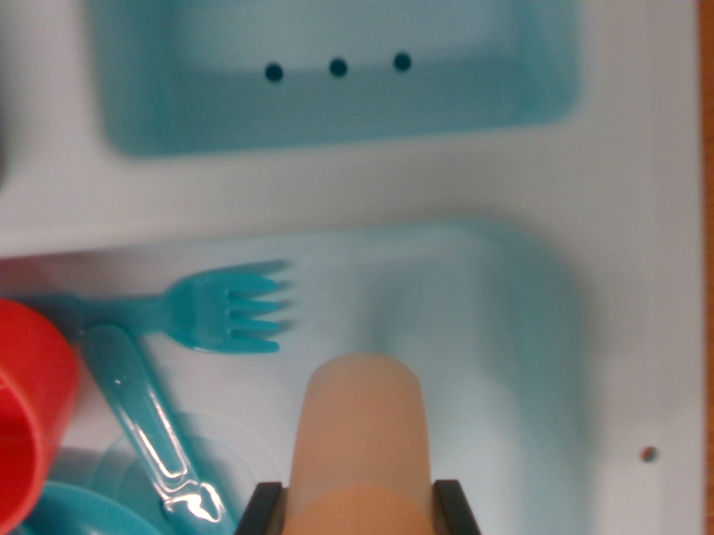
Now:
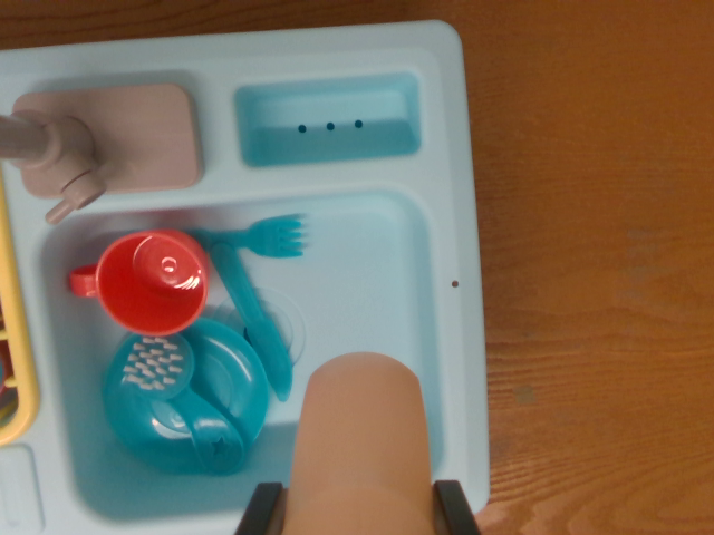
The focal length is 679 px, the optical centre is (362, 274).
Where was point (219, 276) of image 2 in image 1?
[100, 393]
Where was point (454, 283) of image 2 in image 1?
[648, 453]
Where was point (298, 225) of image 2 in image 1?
[269, 286]
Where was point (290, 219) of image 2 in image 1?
[252, 273]
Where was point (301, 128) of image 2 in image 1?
[272, 72]
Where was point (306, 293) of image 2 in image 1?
[286, 422]
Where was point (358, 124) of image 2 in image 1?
[402, 61]
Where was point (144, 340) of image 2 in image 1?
out of view
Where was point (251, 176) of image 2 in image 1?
[134, 183]
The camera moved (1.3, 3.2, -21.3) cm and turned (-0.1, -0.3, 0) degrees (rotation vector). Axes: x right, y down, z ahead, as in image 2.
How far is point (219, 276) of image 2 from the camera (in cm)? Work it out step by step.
Match in image 1: (100, 393)
Lens distortion: small
With the camera's turn undone = (100, 393) rotated by (0.1, 0.3, 0) degrees = (104, 392)
Disparity in y = 392 − 276 = 116 px
Pixels from centre = 392 − 274 = 118 px
Depth = (focal length × move down − pixels from centre × move ahead) ÷ disparity = (679 × 3.2 − 118 × (-21.3)) ÷ 116 = (2172.8 − (-2513.4)) ÷ 116 = 4686.2 ÷ 116 = 40.4 cm
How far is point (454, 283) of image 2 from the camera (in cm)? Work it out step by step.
Match in image 1: (648, 453)
Lens distortion: small
With the camera's turn undone = (648, 453) rotated by (0.1, 0.3, 0) degrees = (652, 452)
Disparity in x = 652 − 454 = 198 px
Pixels from centre = 652 − 362 = 290 px
Depth = (focal length × move right − pixels from centre × move ahead) ÷ disparity = (679 × 1.3 − 290 × (-21.3)) ÷ 198 = (882.7 − (-6177)) ÷ 198 = 7059.7 ÷ 198 = 35.7 cm
